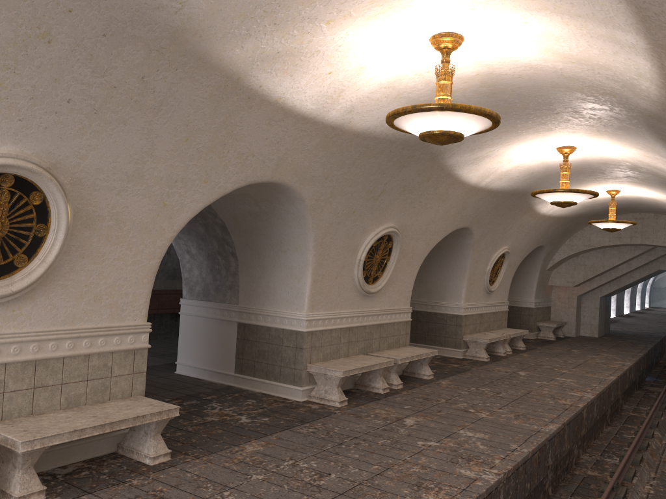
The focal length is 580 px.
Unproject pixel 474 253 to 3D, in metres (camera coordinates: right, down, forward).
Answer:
(3.15, 0.09, 12.84)

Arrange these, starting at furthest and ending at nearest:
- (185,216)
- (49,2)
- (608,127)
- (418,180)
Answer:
1. (418,180)
2. (608,127)
3. (185,216)
4. (49,2)

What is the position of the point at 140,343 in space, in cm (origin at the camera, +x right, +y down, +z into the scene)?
(-193, 95, 580)

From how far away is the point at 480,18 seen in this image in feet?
15.3

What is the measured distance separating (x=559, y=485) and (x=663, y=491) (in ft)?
5.72

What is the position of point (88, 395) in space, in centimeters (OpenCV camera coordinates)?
(-226, 135, 534)

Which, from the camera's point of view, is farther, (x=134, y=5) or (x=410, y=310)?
(x=410, y=310)

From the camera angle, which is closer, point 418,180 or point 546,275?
point 418,180

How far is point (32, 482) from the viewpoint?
439cm

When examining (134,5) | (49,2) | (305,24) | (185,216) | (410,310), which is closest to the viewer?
(49,2)

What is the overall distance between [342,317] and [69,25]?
5.90m

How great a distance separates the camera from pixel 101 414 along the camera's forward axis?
5048 mm

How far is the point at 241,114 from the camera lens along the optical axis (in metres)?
5.54

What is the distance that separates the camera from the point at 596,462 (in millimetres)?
9389

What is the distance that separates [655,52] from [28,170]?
180 inches

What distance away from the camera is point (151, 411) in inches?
206

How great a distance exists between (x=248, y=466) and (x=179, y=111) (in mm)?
3310

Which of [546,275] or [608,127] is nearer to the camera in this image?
[608,127]

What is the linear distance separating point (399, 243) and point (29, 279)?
6.13 metres

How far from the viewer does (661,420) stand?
12.5 meters

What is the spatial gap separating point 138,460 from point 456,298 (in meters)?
9.13

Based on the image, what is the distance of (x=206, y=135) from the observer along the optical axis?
18.0ft

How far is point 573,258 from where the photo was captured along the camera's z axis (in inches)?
742
